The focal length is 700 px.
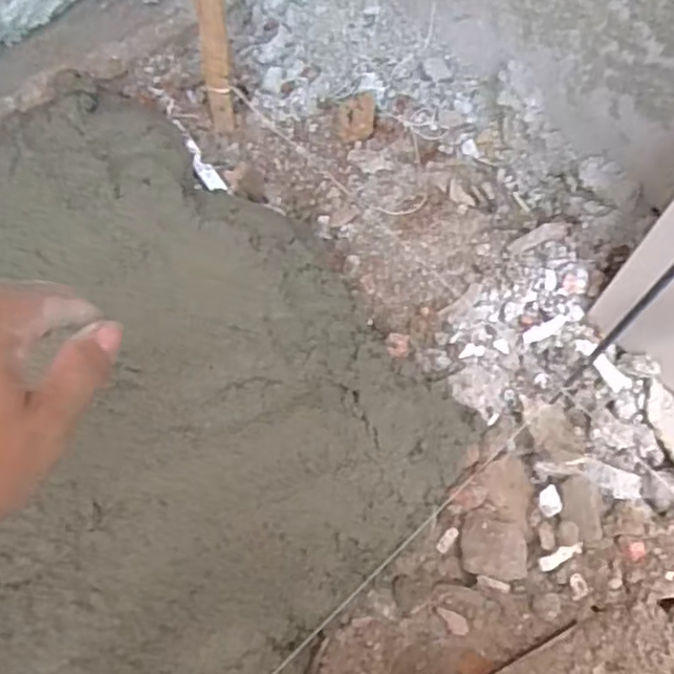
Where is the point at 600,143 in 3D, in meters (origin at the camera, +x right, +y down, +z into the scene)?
(0.265, -0.196, 0.698)

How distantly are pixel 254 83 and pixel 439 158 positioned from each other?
0.813 ft

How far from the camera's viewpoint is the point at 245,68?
33.11 inches

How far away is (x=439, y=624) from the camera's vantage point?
0.575m

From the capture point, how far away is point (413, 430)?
594mm

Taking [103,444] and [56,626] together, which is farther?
[103,444]

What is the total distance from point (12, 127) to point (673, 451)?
733 mm

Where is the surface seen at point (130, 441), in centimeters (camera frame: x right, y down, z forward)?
(-17.4, 8.8, 59.3)

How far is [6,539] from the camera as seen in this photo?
0.553m

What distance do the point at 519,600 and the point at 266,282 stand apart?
355 mm

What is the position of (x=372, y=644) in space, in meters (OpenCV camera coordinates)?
(0.029, 0.247, 0.564)

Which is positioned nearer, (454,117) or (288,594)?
(288,594)

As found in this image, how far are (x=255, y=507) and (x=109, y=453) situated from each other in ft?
0.434

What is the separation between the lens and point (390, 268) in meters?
0.701

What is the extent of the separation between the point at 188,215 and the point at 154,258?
0.056 m

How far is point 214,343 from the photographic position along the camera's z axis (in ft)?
2.081

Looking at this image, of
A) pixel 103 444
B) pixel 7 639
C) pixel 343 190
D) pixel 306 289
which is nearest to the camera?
pixel 7 639

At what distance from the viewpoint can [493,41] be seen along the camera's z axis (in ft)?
2.417

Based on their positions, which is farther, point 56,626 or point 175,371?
point 175,371

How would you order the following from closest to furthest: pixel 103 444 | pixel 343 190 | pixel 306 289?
1. pixel 103 444
2. pixel 306 289
3. pixel 343 190

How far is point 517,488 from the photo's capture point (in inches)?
24.14

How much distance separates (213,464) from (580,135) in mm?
491

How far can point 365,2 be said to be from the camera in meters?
0.820
